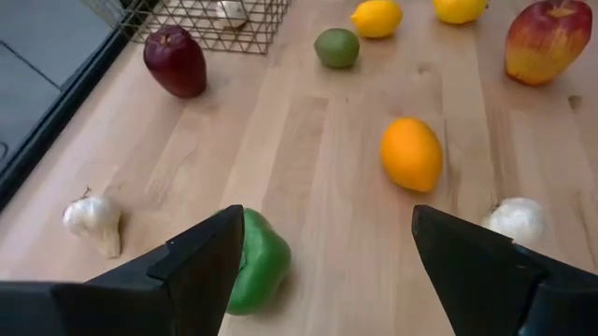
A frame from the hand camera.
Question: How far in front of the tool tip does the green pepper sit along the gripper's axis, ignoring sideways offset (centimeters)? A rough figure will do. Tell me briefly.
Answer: 8 cm more.

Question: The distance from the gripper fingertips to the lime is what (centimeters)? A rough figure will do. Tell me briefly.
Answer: Roughly 33 cm.

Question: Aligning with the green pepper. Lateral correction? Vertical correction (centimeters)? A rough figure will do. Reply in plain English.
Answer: 4 cm to the left and 8 cm down to line up with the green pepper.

